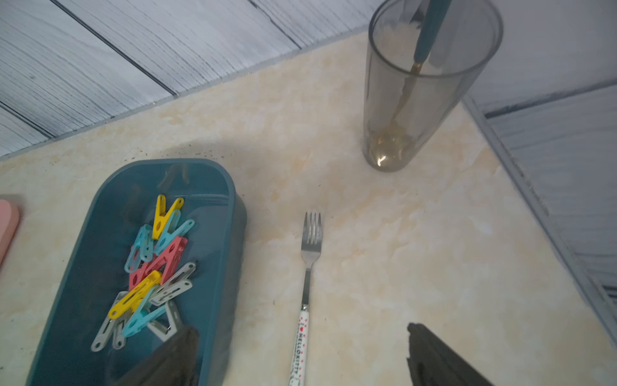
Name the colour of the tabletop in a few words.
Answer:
Light beige
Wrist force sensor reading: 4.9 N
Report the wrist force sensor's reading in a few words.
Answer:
4.9 N
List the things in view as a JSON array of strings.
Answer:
["plastic bin", "clothespins", "fork", "transparent cup", "utensil in the cup", "tabletop", "gripper fingers"]
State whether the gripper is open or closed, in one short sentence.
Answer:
The gripper is open.
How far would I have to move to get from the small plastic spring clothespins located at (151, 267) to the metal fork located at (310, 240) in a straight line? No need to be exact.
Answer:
196 mm
